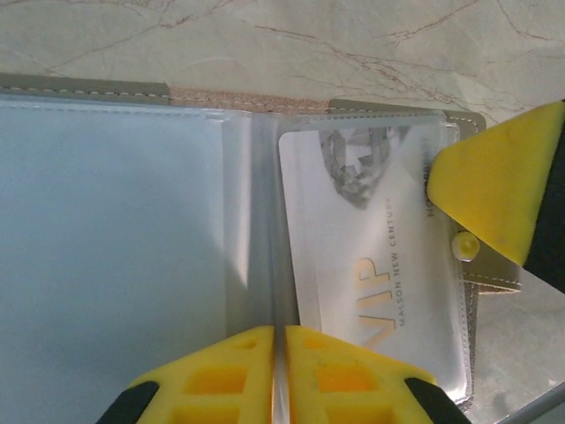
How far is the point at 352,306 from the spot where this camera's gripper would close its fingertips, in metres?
0.023

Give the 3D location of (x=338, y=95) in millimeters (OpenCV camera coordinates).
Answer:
(18, -34, 100)

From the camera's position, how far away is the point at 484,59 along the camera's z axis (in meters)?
0.115

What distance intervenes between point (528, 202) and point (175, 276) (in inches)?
3.10

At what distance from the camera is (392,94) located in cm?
10.6

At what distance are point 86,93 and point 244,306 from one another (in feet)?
0.209

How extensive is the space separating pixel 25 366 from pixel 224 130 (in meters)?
0.067

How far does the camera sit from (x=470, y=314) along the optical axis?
4.77 inches

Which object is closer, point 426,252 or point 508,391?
point 426,252

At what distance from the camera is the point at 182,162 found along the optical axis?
0.077m

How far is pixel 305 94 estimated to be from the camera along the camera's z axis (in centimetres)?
9.7

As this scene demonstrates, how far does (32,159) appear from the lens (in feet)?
0.225

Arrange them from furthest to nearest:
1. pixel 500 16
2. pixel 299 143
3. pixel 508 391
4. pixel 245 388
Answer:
pixel 508 391
pixel 500 16
pixel 299 143
pixel 245 388

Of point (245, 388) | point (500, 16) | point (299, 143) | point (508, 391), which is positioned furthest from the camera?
point (508, 391)

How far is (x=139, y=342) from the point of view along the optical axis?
0.079 metres

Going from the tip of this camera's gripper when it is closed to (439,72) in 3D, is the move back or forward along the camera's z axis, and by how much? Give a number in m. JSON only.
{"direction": "forward", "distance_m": 0.017}

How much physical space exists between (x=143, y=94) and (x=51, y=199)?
3.2 cm

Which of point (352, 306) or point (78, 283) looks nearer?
point (78, 283)

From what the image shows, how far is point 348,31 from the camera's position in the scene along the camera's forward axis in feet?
0.322

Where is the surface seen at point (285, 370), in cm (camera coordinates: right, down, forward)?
(0.2, 4.2, 9.3)

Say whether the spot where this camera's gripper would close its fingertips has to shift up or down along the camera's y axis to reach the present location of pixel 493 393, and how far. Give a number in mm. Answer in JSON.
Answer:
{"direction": "down", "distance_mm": 38}

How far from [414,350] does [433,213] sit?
0.042 meters

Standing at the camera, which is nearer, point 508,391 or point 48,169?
point 48,169

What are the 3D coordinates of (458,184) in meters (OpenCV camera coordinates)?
(0.048, -0.008, 0.092)

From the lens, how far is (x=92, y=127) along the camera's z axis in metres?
0.071

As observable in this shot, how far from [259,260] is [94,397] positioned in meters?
0.049

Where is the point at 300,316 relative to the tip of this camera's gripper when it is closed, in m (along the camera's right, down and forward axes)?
(0.005, -0.007, 0.000)
